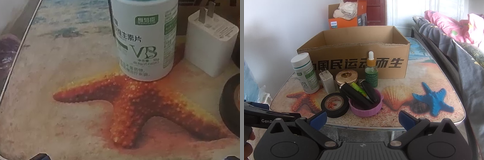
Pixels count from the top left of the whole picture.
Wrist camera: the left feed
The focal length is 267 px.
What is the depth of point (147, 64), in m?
0.228
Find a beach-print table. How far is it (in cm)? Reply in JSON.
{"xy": [80, 131], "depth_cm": 21.9}
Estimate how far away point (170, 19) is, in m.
0.197
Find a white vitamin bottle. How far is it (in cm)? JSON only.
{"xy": [144, 20], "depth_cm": 19.0}
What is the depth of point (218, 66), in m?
0.238
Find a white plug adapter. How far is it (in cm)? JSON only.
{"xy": [212, 41], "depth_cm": 22.0}
